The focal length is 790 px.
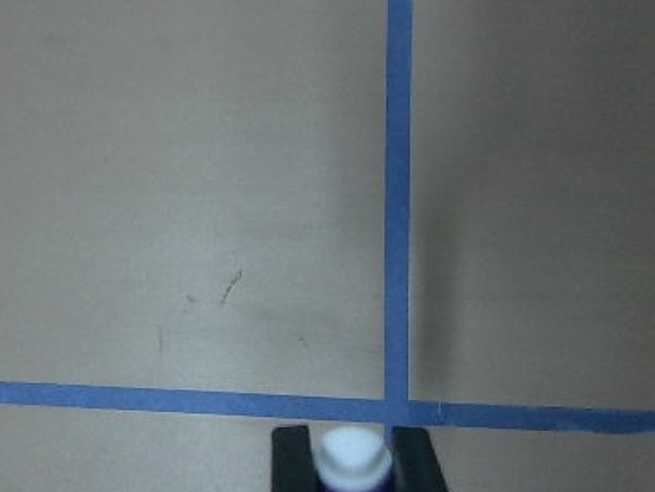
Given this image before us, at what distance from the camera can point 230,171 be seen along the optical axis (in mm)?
329

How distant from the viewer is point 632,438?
33.2 centimetres

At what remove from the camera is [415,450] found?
0.142m

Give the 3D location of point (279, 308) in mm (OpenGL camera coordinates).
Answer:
(-20, -26, -335)

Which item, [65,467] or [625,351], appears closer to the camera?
[625,351]

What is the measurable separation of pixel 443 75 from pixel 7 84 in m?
0.185

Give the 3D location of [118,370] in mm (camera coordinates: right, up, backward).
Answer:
(-91, -54, -343)

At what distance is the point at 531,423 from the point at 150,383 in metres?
0.161

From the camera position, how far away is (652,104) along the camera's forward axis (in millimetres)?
315

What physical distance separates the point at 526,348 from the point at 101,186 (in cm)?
19.0

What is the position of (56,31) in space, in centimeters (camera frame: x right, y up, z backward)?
(-11.5, 9.1, -32.6)

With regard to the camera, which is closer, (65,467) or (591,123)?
(591,123)

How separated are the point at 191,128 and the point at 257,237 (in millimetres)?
54

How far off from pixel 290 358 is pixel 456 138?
4.53 inches

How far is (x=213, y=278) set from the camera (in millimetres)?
335

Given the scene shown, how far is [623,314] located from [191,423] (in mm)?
185

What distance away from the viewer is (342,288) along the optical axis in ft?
1.090

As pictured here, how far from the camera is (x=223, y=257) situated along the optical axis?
334mm

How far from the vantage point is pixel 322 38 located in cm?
32.0

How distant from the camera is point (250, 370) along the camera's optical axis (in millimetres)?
339
